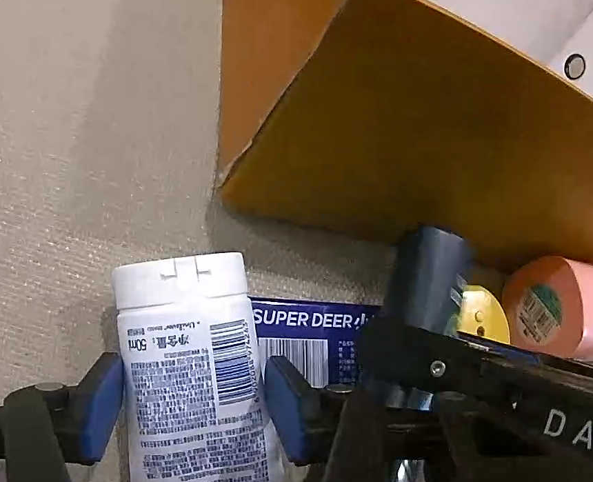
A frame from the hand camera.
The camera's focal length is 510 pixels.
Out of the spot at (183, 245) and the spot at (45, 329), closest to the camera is the spot at (45, 329).
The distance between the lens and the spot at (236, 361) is 137 millimetres.
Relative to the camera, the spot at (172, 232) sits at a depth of 187 millimetres.
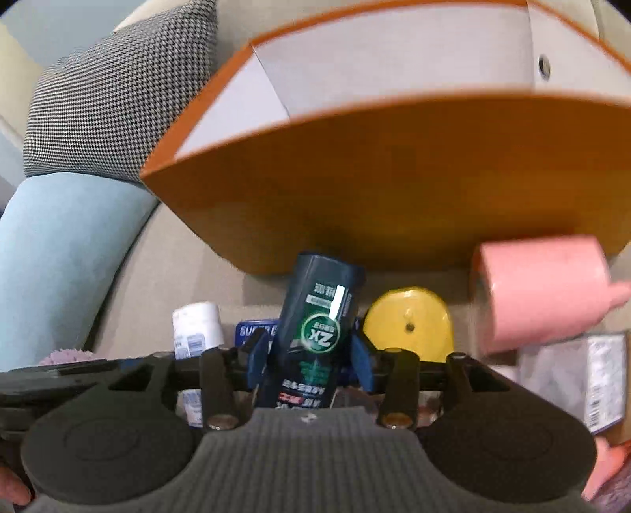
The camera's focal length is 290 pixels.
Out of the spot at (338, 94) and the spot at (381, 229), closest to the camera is the spot at (381, 229).
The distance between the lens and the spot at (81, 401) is 50 millimetres.
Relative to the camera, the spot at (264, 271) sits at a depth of 231 millimetres.
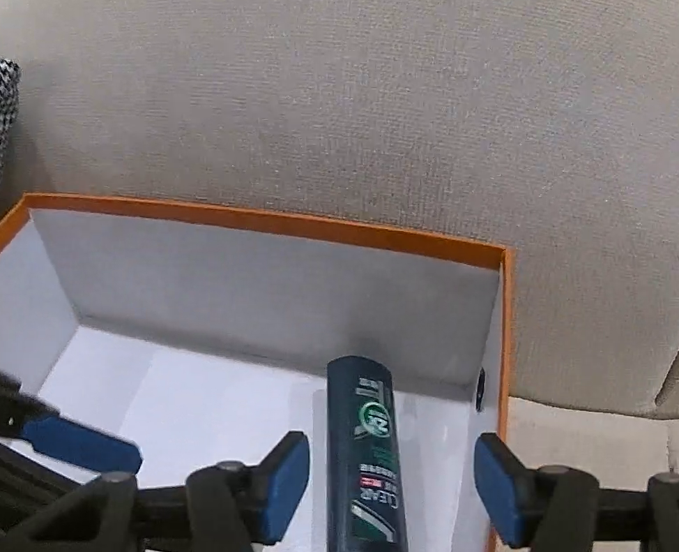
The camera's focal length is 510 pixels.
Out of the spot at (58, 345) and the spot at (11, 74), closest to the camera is the spot at (11, 74).
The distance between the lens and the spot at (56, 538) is 67 millimetres.
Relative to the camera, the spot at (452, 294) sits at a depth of 290 millimetres.
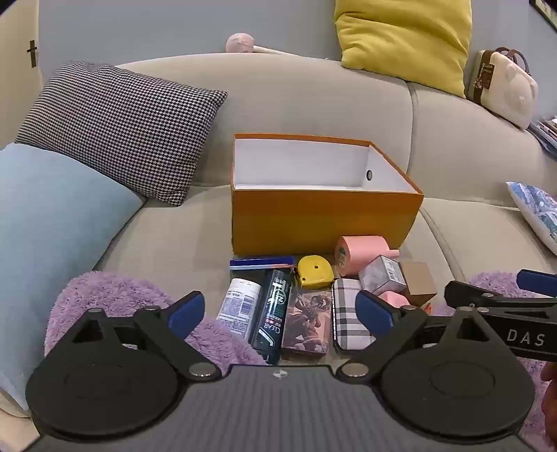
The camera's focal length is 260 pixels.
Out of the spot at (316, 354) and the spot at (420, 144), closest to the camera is the spot at (316, 354).
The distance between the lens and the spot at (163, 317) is 88 millimetres.
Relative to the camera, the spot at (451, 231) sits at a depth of 493 millimetres.
